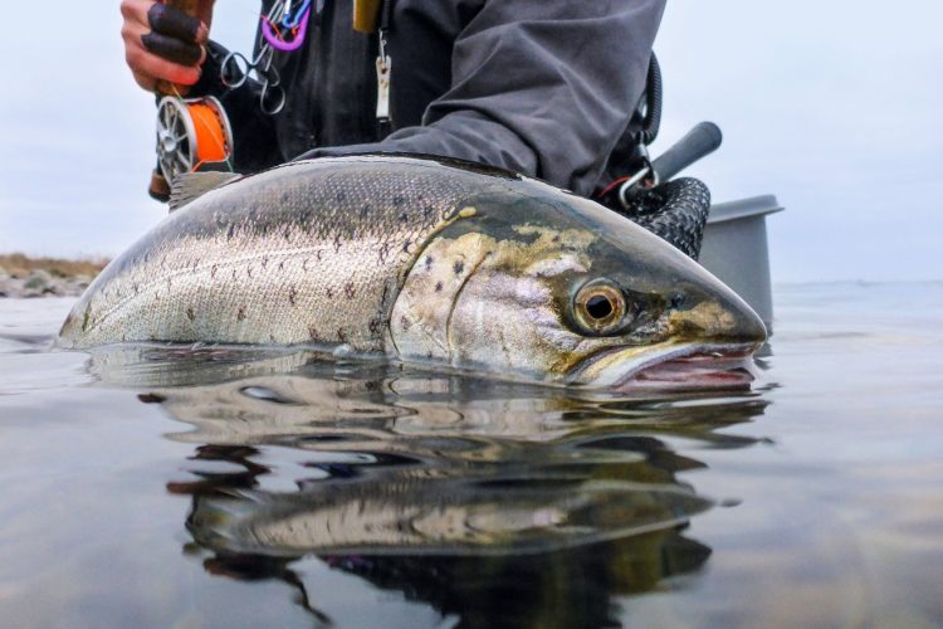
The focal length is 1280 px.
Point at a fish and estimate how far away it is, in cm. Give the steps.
Pixel: (425, 276)
Edges: (118, 256), (757, 316)
Size in the image = sqrt((757 - 118)^2 + (316 - 256)^2) = 642 px
Real size ≈ 40.0 cm
Depth = focal length * real size / size in the image = 1280 * 40.0 / 642 = 79.8 cm
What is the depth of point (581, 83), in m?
1.057
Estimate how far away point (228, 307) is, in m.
0.871
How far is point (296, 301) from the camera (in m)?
0.832
